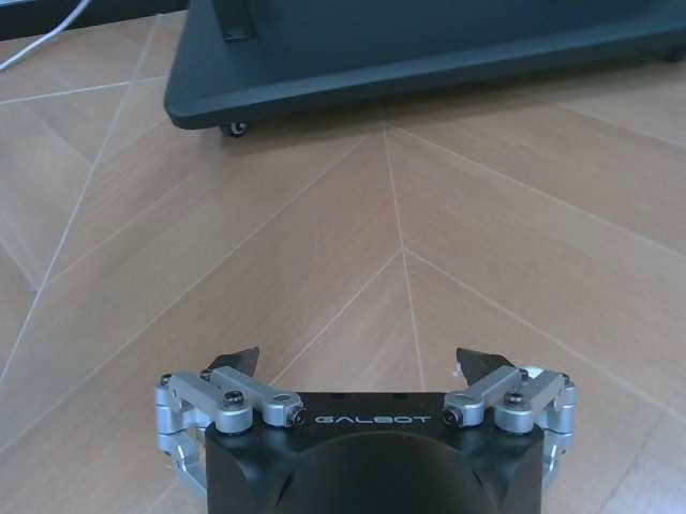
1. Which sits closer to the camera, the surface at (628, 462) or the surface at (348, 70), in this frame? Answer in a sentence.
Between the surface at (628, 462) and the surface at (348, 70), the one closer to the camera is the surface at (628, 462).
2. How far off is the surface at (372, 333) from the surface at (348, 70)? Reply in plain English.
Straight-line distance, the surface at (348, 70) to the surface at (372, 333): 26.8 cm.
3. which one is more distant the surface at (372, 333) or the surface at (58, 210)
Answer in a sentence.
Of the surface at (372, 333) and the surface at (58, 210), the camera is farther from the surface at (58, 210).
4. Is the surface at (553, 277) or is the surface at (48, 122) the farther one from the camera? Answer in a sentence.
Between the surface at (553, 277) and the surface at (48, 122), the object deeper in the scene is the surface at (48, 122).
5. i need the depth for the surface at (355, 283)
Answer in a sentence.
The distance from the camera to the surface at (355, 283) is 36.9 cm.
